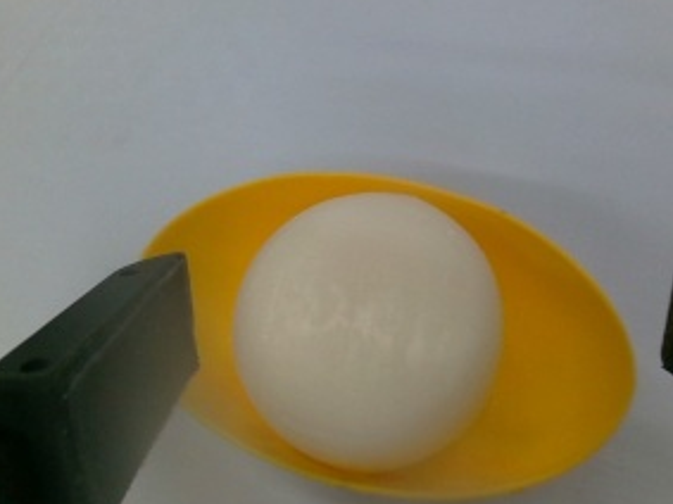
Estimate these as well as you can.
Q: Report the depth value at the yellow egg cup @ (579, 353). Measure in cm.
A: 12.4 cm
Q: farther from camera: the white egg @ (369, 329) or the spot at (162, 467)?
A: the spot at (162, 467)
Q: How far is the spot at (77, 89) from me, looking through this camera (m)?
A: 0.271 m
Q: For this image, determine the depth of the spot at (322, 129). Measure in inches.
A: 8.7 in
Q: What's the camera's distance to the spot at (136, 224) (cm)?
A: 22.6 cm
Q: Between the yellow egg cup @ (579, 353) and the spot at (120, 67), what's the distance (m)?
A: 0.253 m
